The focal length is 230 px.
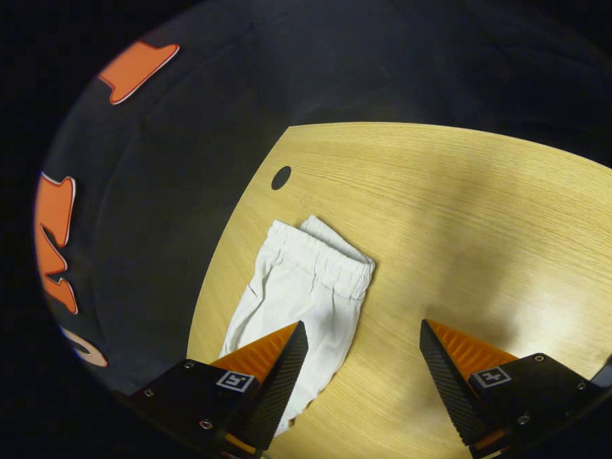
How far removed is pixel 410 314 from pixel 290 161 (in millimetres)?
424

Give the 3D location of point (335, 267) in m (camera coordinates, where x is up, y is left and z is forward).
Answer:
(-0.048, -0.031, 0.238)

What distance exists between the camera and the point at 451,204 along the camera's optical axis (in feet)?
0.62

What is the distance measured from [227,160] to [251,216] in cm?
18.4

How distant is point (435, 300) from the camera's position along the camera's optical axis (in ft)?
0.54

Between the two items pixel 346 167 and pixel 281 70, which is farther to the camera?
pixel 281 70

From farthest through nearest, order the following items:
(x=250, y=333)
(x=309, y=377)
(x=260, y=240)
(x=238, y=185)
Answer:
(x=238, y=185) > (x=260, y=240) > (x=250, y=333) > (x=309, y=377)

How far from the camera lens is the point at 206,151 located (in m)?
0.48

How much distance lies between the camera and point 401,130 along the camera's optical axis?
28.4 cm

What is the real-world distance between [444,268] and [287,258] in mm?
200

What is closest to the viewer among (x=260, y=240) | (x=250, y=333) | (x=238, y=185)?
(x=250, y=333)

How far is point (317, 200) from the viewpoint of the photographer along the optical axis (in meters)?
0.34

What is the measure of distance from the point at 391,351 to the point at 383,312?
0.05m

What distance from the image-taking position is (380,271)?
8.54 inches

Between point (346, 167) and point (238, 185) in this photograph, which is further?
point (238, 185)

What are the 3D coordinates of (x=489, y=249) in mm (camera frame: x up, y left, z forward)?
(-21, -159, 144)

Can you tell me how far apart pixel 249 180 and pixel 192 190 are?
6.60 inches

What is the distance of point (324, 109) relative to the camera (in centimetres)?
56.8

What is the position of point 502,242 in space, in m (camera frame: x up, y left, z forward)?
(-0.013, -0.169, 0.137)

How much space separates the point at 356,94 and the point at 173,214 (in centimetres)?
61.5

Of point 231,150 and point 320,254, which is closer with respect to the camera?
point 320,254

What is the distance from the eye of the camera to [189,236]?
1.792 ft

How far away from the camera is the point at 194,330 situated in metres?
0.59
